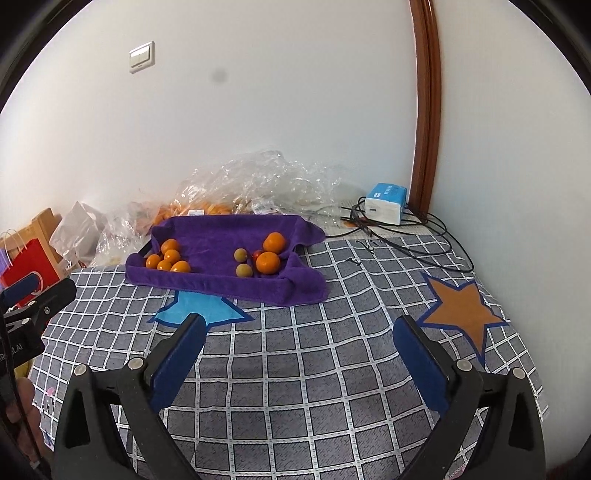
Along the viewing axis, pixel column 416, row 152 lies beyond pixel column 255, row 416 by 39.4 cm.
The camera's distance to pixel column 296, row 401 comes out to 20.7 cm.
In camera coordinates, pixel column 453, row 252 has a depth of 43.6 cm.
